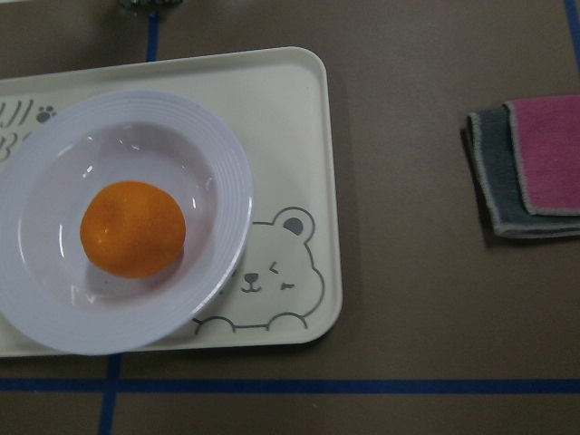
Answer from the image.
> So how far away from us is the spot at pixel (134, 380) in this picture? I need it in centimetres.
32.0
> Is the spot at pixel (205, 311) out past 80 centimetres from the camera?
nope
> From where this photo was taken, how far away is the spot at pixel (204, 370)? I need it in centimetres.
31.5
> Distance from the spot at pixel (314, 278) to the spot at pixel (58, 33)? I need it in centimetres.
37.8
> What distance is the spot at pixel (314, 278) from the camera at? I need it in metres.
0.324
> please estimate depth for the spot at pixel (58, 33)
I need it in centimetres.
44.2
